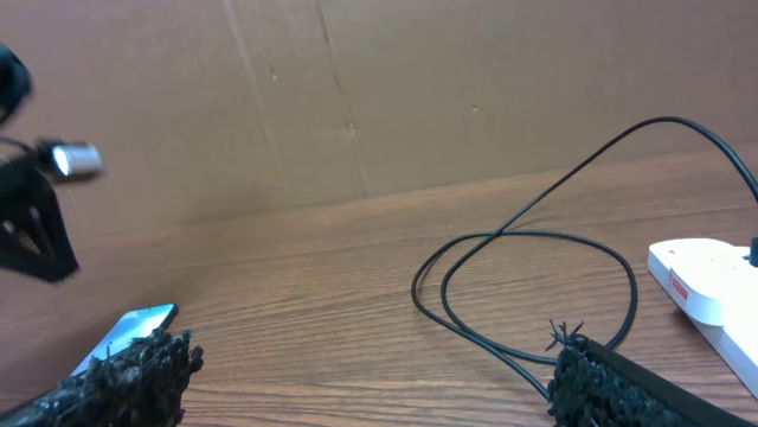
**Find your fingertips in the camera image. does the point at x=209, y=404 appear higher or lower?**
In the camera image, the point at x=209, y=404 appears lower than the fingertips.

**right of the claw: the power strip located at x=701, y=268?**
yes

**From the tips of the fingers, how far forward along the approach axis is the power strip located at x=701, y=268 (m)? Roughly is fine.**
0.16 m in the pointing direction.

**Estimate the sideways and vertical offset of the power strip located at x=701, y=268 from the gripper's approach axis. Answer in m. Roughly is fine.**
You'd move 0.23 m to the right and 0.08 m down.

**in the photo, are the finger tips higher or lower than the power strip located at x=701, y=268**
In the photo, the finger tips appear lower than the power strip located at x=701, y=268.

